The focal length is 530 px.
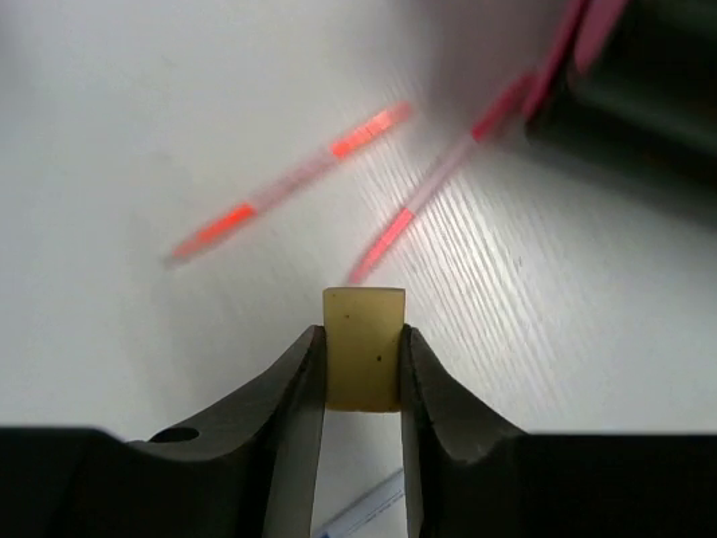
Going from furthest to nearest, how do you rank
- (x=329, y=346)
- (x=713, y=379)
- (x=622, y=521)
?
1. (x=713, y=379)
2. (x=329, y=346)
3. (x=622, y=521)

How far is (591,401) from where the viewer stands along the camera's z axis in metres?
0.26

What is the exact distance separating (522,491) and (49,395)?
11.74 inches

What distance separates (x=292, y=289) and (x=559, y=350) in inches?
5.57

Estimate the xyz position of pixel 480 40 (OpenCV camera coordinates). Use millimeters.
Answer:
(64, -121, 276)

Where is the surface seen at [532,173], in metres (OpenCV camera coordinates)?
(0.091, -0.050, 0.271)

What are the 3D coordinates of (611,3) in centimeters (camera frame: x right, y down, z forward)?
(8.2, -8.6, 16.6)

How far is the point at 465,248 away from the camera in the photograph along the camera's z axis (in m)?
0.27

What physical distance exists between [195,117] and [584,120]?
0.19m

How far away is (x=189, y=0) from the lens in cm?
28.4

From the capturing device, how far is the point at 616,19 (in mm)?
159

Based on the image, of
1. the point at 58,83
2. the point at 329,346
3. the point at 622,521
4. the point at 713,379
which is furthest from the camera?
the point at 58,83

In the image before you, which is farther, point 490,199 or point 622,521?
point 490,199

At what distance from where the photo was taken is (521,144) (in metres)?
0.27

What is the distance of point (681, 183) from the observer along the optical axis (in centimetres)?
23.3

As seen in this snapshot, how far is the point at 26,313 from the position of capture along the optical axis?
10.94 inches

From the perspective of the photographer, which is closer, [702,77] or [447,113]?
[702,77]

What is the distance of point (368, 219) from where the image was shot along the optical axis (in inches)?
10.75

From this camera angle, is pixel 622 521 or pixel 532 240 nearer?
pixel 622 521

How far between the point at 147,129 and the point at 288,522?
0.25 metres

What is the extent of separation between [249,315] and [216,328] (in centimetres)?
1.8

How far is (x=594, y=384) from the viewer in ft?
0.86

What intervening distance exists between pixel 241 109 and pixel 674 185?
8.75 inches
